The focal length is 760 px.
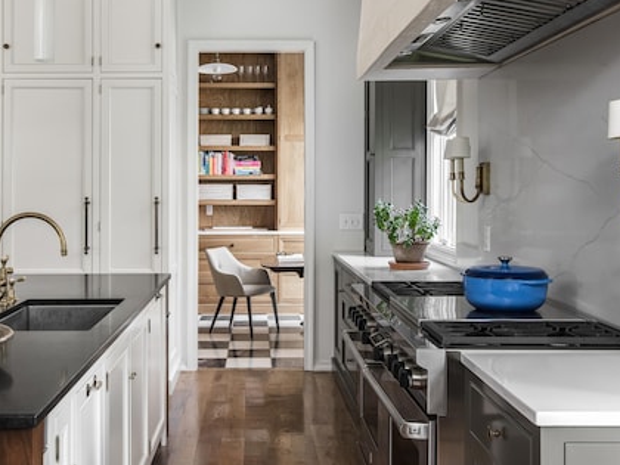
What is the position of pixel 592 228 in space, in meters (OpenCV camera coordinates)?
(0.87, -0.01, 2.33)

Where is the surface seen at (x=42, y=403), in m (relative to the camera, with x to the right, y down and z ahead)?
(-0.54, 0.34, 1.54)

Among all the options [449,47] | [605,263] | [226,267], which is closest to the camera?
[605,263]

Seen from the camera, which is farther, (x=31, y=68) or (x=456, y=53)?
(x=31, y=68)

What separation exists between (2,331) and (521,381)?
1.32m

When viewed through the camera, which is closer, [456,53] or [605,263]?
[605,263]

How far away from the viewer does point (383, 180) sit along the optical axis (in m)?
4.97

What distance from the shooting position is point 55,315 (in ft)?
9.88

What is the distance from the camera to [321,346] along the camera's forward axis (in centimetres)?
545

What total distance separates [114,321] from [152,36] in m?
2.68

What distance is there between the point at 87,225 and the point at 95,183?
264 mm

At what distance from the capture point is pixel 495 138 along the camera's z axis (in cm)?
336

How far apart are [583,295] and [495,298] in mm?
289

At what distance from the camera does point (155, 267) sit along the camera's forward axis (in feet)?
15.7

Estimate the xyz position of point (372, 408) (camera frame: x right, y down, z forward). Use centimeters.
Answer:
(25, 71, 309)

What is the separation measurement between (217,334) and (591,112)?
5.10m

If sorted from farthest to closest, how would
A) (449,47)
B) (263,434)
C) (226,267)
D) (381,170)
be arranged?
(226,267), (381,170), (263,434), (449,47)

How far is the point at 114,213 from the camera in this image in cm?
477

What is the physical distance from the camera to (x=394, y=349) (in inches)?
95.8

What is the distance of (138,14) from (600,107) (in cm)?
329

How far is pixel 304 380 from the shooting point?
523 cm

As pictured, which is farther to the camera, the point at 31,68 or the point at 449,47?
the point at 31,68

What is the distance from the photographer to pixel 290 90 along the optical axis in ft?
25.9
